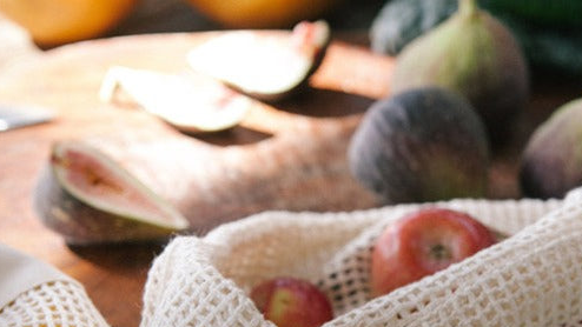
Q: To grasp the halved fig located at [99, 200], what opening width is needed?
A. 16 mm
B. 155 mm
C. 72 mm
D. 34 mm
A: D
Q: The halved fig located at [99, 200] — how long is it?
A. 92 mm
B. 57 mm
C. 146 mm
A: B
Q: If I'm looking through this camera, how far away is the red apple located at [424, 246]?
A. 725 mm
B. 516 mm
C. 261 mm
D. 367 mm
A: B
